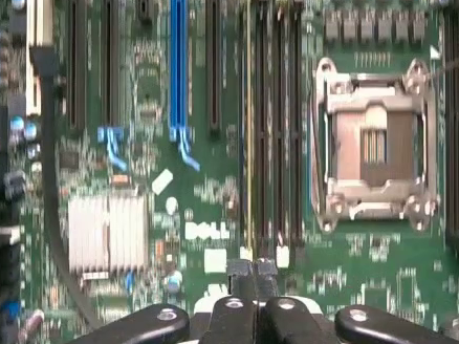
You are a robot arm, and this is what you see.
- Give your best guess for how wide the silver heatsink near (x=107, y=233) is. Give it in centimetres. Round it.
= 5
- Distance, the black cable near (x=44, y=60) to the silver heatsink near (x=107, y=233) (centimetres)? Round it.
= 10
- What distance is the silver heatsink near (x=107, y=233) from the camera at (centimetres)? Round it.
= 24
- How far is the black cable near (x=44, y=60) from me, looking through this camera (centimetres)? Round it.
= 23
